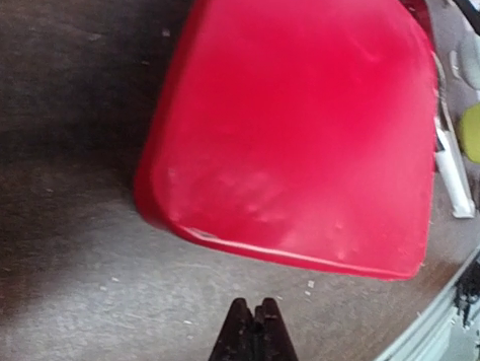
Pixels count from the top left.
Q1. How far must the fingertips go to be at the shallow red tray at pixel 289,154?
A1. 5.9 centimetres.

